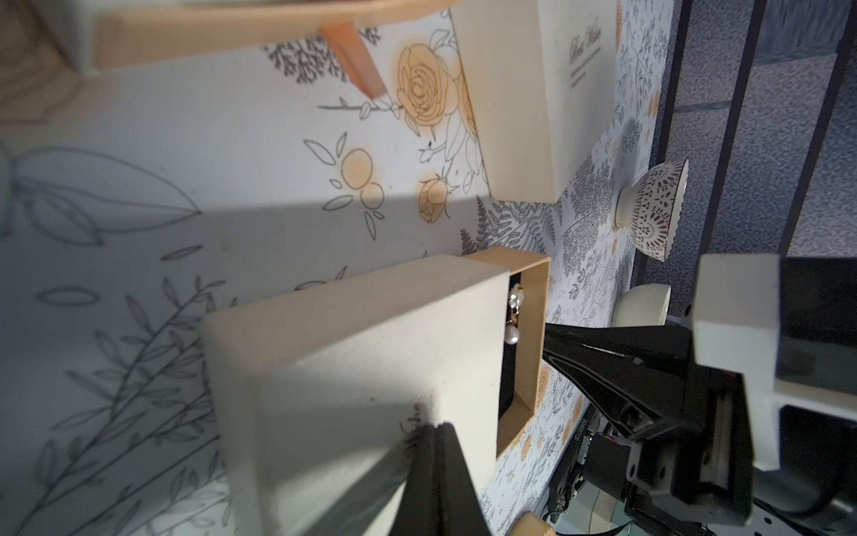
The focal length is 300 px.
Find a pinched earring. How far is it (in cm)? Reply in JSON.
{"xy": [516, 295], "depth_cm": 15.4}
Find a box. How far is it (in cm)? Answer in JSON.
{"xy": [537, 49], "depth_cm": 10.8}
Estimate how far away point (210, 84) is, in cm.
6.8
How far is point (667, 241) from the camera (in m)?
0.34
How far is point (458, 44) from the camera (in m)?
0.12
